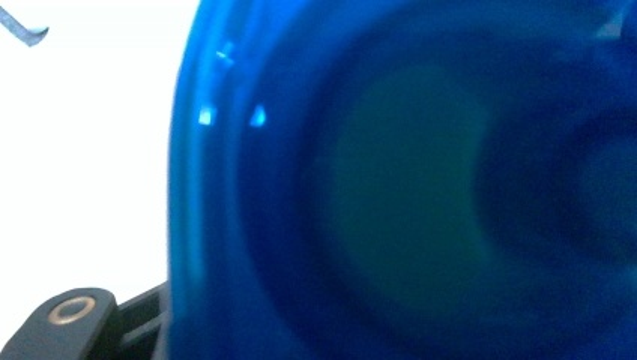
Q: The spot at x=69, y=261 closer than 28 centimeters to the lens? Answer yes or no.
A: Yes.
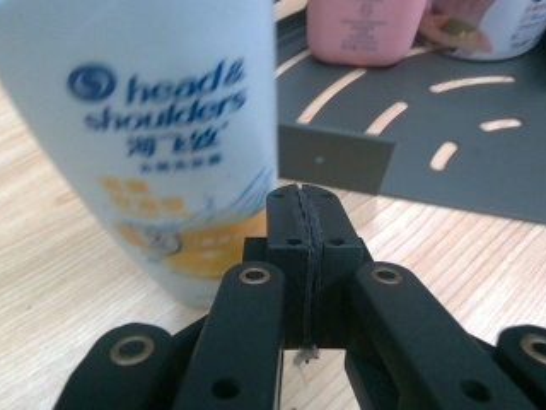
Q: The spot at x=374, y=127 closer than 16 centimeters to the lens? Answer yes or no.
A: No.
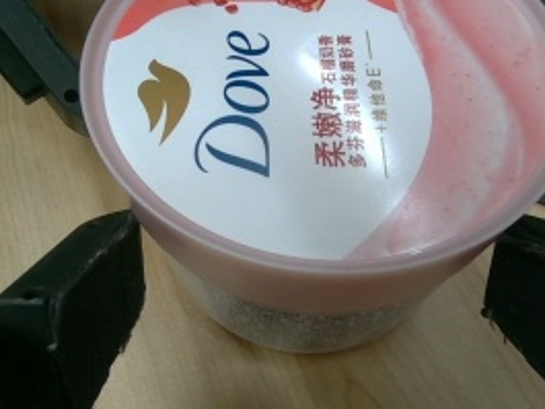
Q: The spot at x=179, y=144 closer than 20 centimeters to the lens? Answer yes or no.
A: Yes.
